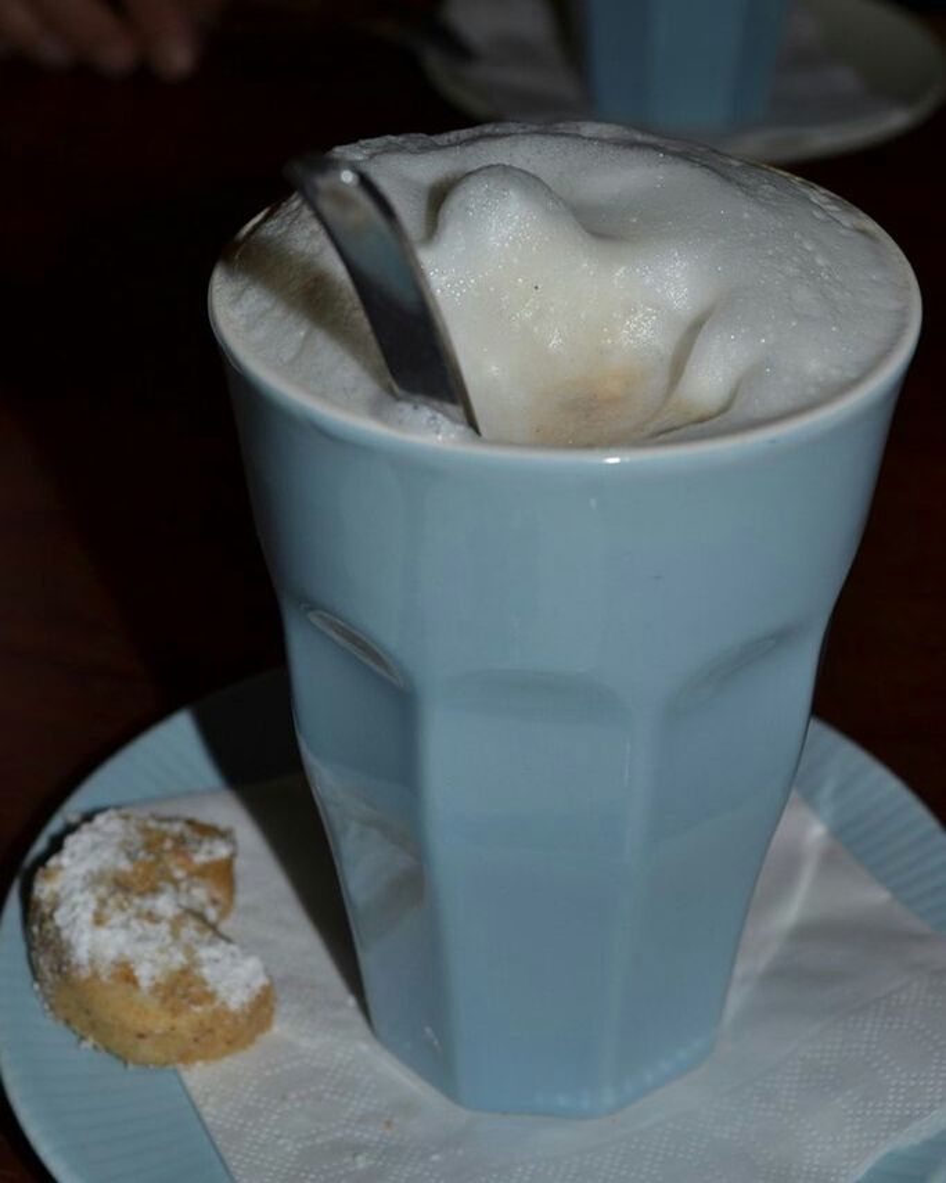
Looking at the tall fluted cup at 550,711, how wide is it? Measure in centimeters. Leave out the unit.
9.1
What's the overall length of the milk foam? Measure in centimeters. Leave out the unit.
9.3
Length of the cup rim? Measure in centimeters. Leave out the unit.
8.4
